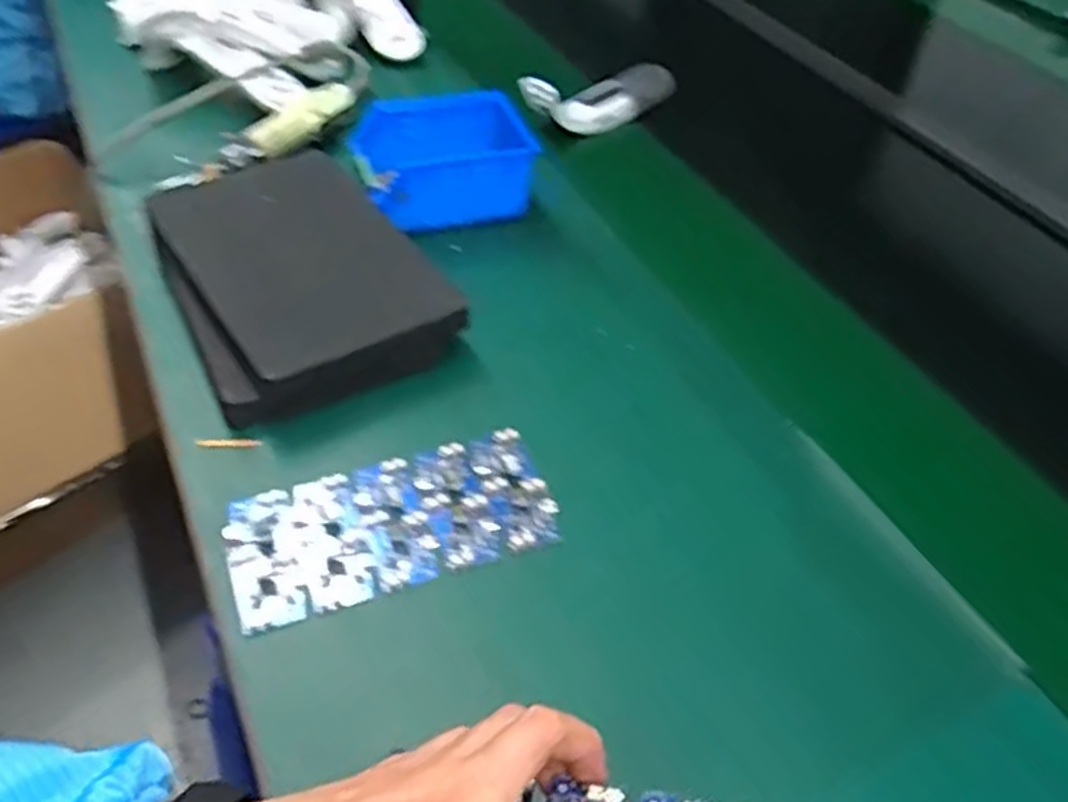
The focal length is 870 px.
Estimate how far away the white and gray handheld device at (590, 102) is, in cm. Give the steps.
Edge pixels: (525, 102), (676, 86)
Real span: about 15.9 cm
Span in the image = sqrt((676 - 525)^2 + (102 - 86)^2) = 152 px
Depth = focal length * real span / span in the image = 870 * 15.9 / 152 = 91.0 cm
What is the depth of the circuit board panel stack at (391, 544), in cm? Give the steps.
Edge pixels: (227, 572), (543, 481)
Real span: about 19.9 cm
Span in the image = sqrt((543 - 227)^2 + (572 - 481)^2) = 329 px
Depth = focal length * real span / span in the image = 870 * 19.9 / 329 = 52.6 cm
